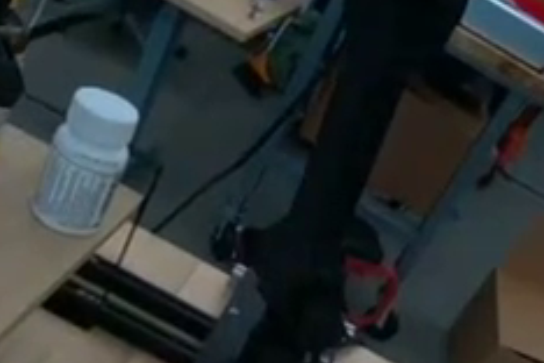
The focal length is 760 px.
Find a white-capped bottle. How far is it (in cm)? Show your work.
Position in the image: (82, 168)
Edge pixels: (63, 230), (110, 94)
Apparent size = sqrt((110 - 63)^2 + (230 - 94)^2) = 144 px
Actual size: about 10.0 cm
Distance from the camera = focal length * actual size / apparent size = 760 * 10.0 / 144 = 52.8 cm
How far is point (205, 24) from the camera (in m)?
2.018
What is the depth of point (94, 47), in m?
3.416
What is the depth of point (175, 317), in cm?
73.9
